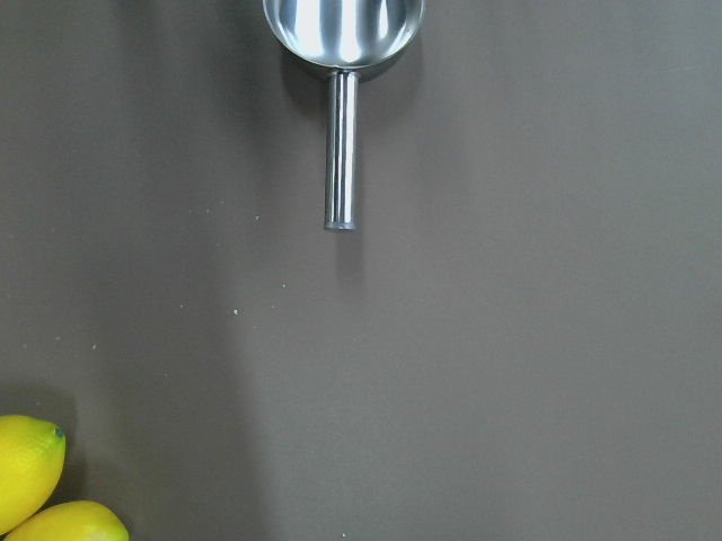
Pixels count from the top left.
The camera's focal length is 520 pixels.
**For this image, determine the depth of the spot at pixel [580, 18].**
13.9 inches.

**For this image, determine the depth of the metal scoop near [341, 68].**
11.8 inches.

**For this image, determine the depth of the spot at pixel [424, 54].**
13.8 inches.

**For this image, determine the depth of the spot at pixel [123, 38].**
13.4 inches.

